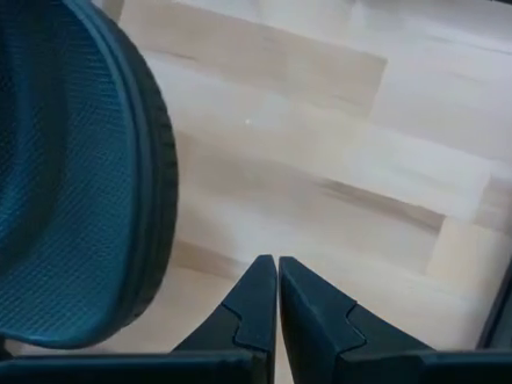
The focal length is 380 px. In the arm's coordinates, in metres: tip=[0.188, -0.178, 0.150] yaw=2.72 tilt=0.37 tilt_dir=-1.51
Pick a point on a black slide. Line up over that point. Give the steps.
Black slide: pixel (7, 174)
Spot straight below the gripper: (305, 226)
Offset right in the image ≈ -0.078 m
Offset up in the image ≈ 0.027 m
Image right, in the arm's axes = (cos(yaw), sin(yaw)) = (cos(2.72), sin(2.72)) = (-0.912, 0.409)
Image up, in the arm's axes = (-sin(yaw), cos(yaw)) = (-0.409, -0.912)
Move = offset right · image right + offset up · image up = -0.078 · (-0.912, 0.409) + 0.027 · (-0.409, -0.912) = (0.060, -0.057) m
Goal = tip + move = (0.188, -0.178) + (0.060, -0.057) = (0.248, -0.235) m
Distance to move = √(0.060² + (-0.057)²) = 0.083 m
Lined up to begin with (within 0.02 m)? 0.083 ≥ 0.02, so no
